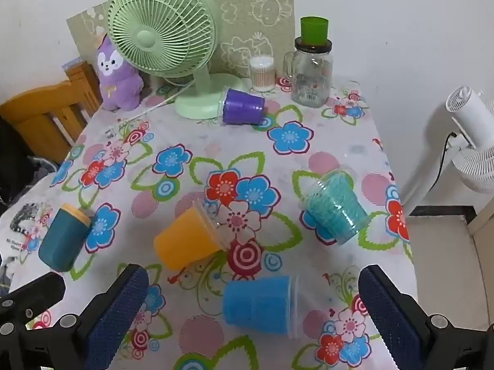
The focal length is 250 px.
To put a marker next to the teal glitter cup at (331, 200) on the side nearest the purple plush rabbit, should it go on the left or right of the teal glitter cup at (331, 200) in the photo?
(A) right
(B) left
B
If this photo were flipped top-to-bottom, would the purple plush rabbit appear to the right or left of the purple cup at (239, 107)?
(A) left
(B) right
A
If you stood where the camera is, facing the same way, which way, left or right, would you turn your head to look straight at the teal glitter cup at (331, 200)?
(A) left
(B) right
B
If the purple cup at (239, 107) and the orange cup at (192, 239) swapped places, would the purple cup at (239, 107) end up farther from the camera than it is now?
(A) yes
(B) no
B
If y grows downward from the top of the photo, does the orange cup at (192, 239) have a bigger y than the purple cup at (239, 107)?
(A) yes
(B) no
A
